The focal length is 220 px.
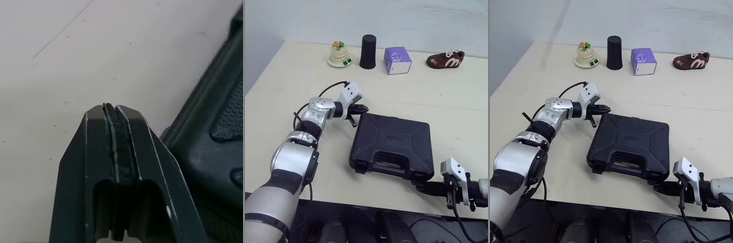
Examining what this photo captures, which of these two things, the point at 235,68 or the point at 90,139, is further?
the point at 235,68

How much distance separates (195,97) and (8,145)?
0.320 ft

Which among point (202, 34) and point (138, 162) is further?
point (202, 34)

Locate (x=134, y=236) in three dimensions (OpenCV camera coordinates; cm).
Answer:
(0.4, 3.3, 6.4)

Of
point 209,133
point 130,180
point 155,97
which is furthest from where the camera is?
point 155,97

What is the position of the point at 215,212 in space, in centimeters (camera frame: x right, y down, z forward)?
(3.0, 2.9, 7.3)

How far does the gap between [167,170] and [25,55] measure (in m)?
0.14

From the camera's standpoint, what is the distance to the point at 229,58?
0.11 m

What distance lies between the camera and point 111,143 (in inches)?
2.58

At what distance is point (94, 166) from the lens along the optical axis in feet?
0.19

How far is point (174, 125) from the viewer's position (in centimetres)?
10.3

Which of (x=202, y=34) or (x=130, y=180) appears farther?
(x=202, y=34)

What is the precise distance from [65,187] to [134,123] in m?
0.03

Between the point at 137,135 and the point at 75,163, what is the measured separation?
0.02 m

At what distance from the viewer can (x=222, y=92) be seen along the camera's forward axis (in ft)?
0.30

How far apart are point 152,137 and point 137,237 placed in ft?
0.10

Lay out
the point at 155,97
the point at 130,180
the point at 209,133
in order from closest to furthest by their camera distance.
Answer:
1. the point at 130,180
2. the point at 209,133
3. the point at 155,97

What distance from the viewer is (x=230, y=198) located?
6.8 cm

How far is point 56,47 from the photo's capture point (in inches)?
6.27

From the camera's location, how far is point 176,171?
0.06m

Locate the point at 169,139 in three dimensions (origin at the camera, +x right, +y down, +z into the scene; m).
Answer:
(0.018, 0.007, 0.087)

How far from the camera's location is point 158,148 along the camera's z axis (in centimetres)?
6.7
